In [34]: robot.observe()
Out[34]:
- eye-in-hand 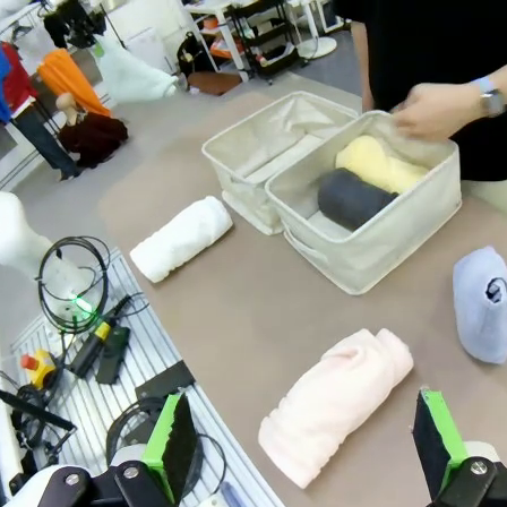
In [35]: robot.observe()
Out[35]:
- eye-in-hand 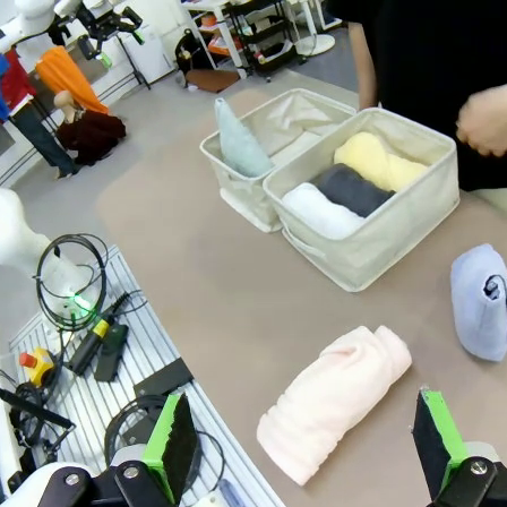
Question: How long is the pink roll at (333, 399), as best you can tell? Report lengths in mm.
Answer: Roughly 236 millimetres at its longest.

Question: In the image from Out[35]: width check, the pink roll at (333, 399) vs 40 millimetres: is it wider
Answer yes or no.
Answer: Yes.

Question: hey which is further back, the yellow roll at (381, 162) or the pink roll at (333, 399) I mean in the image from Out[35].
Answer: The yellow roll, by depth.

